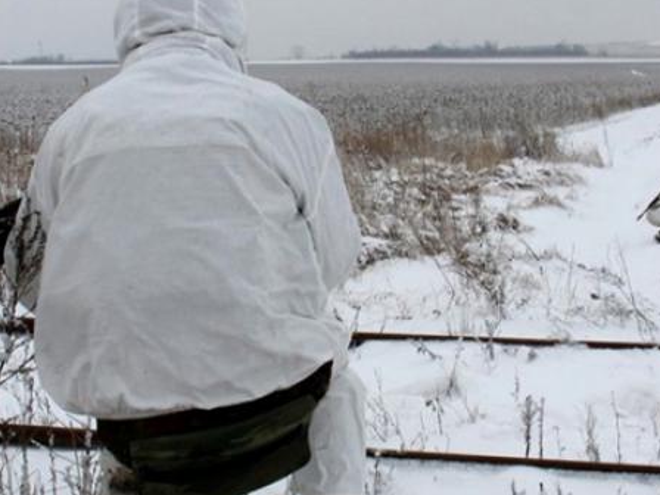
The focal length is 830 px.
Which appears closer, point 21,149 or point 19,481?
point 19,481

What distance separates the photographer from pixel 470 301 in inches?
254

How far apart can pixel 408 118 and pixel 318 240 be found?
56.4ft

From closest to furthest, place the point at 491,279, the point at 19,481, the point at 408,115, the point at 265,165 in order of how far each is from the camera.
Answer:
the point at 265,165, the point at 19,481, the point at 491,279, the point at 408,115

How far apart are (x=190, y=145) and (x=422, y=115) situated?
48.7 feet

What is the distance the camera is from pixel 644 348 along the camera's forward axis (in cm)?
503

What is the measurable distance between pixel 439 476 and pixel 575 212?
27.5 feet

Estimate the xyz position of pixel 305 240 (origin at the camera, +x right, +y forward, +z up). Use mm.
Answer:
(-62, 2137, 17)

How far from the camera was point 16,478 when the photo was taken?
3.57m

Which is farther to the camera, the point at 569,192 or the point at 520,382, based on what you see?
the point at 569,192

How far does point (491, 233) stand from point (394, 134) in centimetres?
566

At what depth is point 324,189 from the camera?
2.25m

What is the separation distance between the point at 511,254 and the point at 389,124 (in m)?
9.45

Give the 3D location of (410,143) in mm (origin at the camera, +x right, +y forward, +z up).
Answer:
(1379, 14239, 1783)

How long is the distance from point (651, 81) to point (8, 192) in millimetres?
52626

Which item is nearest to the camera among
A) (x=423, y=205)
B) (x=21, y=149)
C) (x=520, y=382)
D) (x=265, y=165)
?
(x=265, y=165)

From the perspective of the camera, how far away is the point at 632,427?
4.11 meters

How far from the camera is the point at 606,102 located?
33.9 meters

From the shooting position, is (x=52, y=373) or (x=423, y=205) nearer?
(x=52, y=373)

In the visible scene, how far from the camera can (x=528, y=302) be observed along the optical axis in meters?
6.32

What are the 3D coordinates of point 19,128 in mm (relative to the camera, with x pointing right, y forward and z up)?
(-5176, 13871, 1980)

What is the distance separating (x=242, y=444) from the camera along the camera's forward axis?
1980 millimetres

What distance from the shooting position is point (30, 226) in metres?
2.25
